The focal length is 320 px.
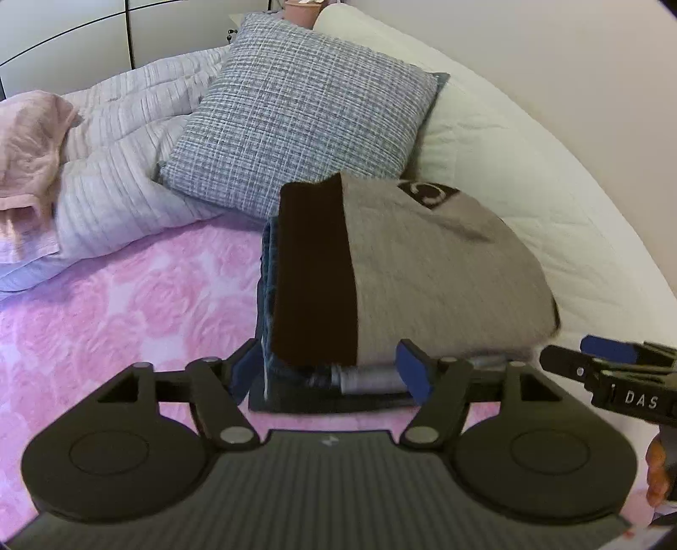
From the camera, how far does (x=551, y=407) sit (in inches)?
2.47

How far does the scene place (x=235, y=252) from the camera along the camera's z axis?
484 mm

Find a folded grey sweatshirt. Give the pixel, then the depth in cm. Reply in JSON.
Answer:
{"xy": [440, 271], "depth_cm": 26.5}

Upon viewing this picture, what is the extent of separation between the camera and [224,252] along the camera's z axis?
18.94 inches

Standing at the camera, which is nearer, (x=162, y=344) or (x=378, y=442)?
(x=378, y=442)

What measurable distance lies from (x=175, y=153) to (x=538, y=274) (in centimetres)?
51.3

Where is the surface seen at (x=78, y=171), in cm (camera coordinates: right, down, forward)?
(-43.6, -16.5, 38.6)

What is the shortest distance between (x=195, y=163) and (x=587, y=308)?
0.588 metres

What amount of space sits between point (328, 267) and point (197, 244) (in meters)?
0.322

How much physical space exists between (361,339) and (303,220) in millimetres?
114

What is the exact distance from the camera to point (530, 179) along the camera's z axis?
0.363m

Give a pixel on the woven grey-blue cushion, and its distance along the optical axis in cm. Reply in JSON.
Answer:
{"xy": [305, 106], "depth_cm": 40.1}

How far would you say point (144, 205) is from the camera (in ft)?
1.373

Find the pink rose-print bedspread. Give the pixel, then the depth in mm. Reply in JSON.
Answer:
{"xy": [127, 305], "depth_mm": 406}

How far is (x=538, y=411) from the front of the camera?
6.2cm

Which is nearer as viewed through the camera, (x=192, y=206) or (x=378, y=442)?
(x=378, y=442)

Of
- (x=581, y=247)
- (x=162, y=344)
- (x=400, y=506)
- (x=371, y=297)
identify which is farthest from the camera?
(x=162, y=344)

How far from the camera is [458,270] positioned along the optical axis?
27.1 cm

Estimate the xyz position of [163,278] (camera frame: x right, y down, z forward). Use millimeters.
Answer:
(-264, 18, 439)

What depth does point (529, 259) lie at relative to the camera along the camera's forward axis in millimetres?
291
